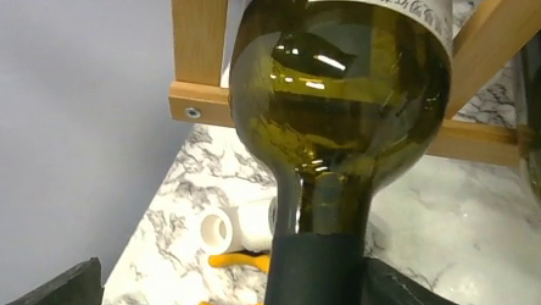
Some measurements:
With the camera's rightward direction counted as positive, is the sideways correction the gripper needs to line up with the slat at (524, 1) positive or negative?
positive

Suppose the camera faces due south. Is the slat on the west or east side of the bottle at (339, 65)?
west

